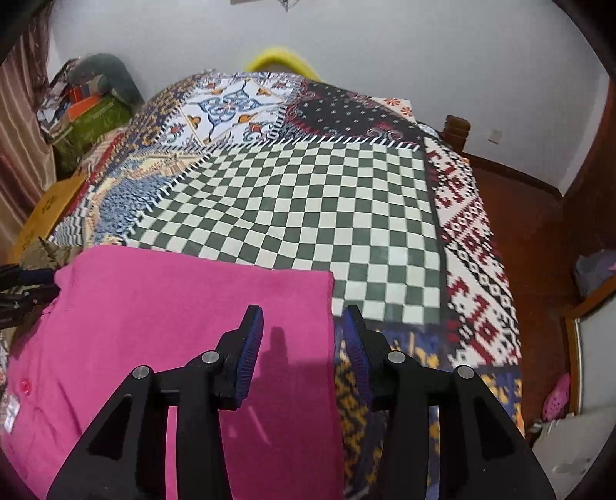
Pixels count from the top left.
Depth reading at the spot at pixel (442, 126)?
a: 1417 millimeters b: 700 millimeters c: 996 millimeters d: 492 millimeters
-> c
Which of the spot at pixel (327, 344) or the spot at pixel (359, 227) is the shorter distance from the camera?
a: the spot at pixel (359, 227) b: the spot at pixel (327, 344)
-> b
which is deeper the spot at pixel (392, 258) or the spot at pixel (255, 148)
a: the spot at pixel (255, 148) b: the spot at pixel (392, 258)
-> a
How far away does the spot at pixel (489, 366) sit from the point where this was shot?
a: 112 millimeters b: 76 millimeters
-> a
